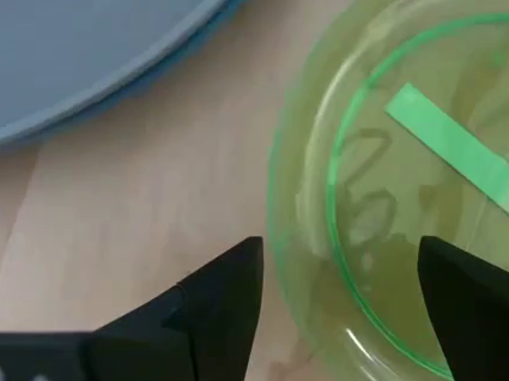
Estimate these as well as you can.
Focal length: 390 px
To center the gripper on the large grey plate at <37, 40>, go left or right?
left

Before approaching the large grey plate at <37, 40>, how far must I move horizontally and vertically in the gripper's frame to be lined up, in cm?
left by 8.7, then up by 5.9

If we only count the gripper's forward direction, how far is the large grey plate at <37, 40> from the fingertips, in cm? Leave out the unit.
2.1

